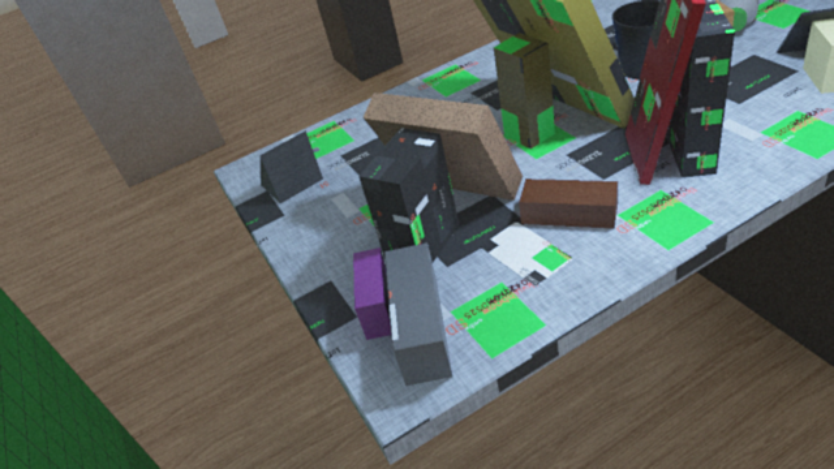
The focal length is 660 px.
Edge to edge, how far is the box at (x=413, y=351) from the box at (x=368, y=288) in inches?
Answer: About 0.2 in.
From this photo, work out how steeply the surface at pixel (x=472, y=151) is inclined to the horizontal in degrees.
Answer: About 66 degrees.
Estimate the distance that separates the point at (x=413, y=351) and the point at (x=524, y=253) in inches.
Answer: About 7.5 in.
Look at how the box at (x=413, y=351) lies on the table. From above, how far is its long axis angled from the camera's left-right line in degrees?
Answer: About 84 degrees.
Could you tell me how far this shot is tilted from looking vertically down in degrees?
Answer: About 49 degrees.
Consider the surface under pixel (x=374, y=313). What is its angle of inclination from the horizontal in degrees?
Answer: About 90 degrees.
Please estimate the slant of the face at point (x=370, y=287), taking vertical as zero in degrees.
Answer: About 90 degrees.
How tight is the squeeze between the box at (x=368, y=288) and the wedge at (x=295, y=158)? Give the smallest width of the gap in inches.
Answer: About 8.2 in.
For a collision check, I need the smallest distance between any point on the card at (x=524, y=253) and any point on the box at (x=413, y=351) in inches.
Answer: About 2.5 in.
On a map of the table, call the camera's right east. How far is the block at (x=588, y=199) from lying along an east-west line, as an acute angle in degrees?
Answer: About 17 degrees.
